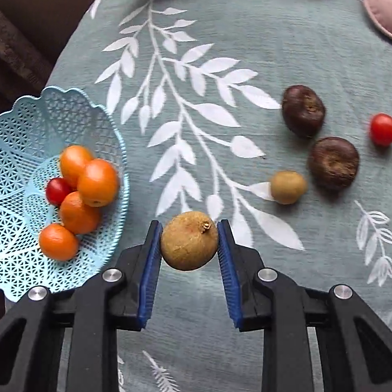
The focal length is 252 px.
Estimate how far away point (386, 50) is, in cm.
18.3
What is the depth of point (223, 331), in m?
0.167
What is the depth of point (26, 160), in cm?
26.0
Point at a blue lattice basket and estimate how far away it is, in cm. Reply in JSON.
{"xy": [16, 221], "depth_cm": 24.0}
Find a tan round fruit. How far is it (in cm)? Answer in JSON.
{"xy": [190, 241], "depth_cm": 10.3}
